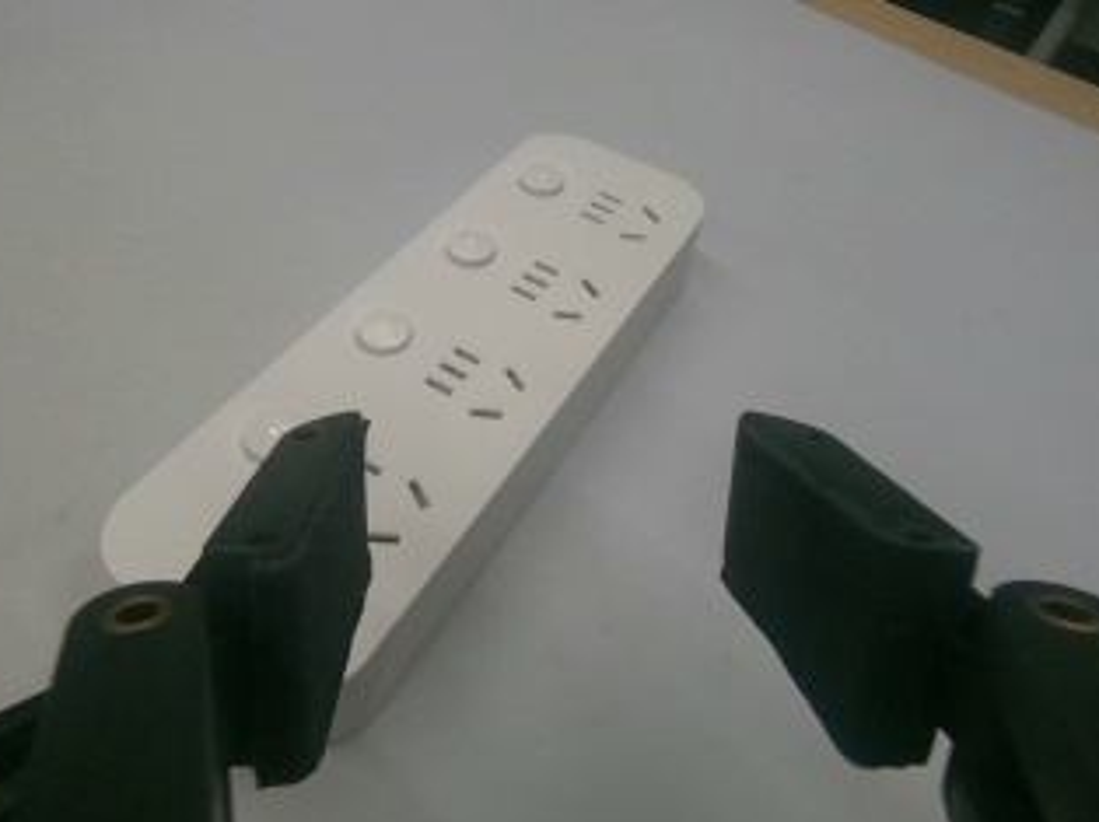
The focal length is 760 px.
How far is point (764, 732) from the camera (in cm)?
17.5
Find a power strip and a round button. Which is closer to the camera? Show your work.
Power strip: at (477, 344), depth ≈ 20.0 cm
Round button: at (467, 246), depth ≈ 22.1 cm
Depths: 20.0 < 22.1
Closer: power strip
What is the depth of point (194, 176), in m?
0.29
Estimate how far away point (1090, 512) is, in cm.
22.2
